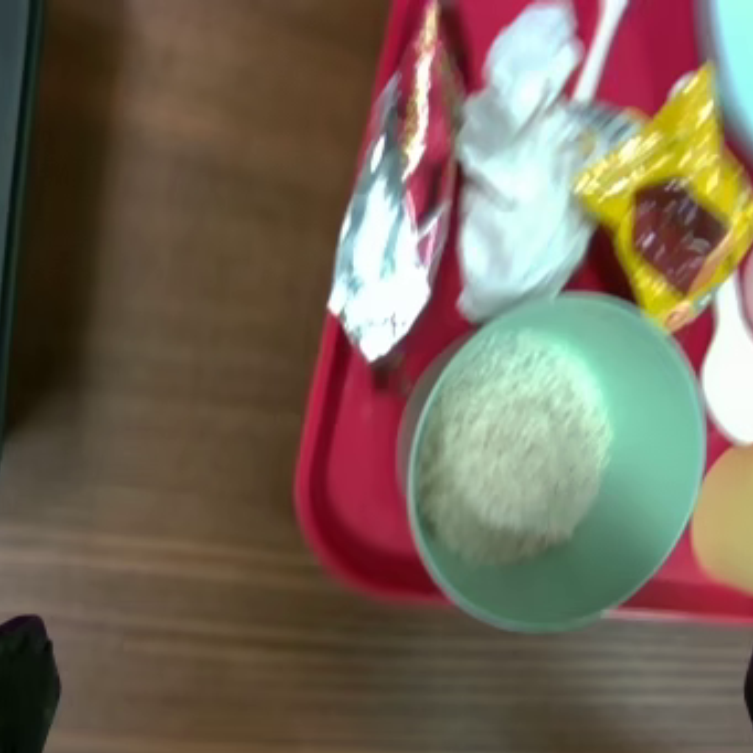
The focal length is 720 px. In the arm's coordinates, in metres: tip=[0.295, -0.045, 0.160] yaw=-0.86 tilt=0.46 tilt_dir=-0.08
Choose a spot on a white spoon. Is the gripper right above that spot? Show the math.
White spoon: pixel (732, 367)
Going straight down, the gripper lands at: (241, 429)
Error right in the image: about 0.212 m
Error up in the image: about 0.019 m
Image right, in the arm's axes = (cos(yaw), sin(yaw)) = (cos(-0.86), sin(-0.86)) = (0.652, -0.758)
Image up, in the arm's axes = (-sin(yaw), cos(yaw)) = (0.758, 0.652)
Move = error right * image right + error up * image up = 0.212 * (0.652, -0.758) + 0.019 * (0.758, 0.652) = (0.153, -0.148) m
New position = tip + move = (0.295, -0.045) + (0.153, -0.148) = (0.448, -0.193) m
Length of the move = sqrt(0.153^2 + (-0.148)^2) = 0.213 m
Lined up (within 0.02 m)? 0.213 >= 0.02, so no
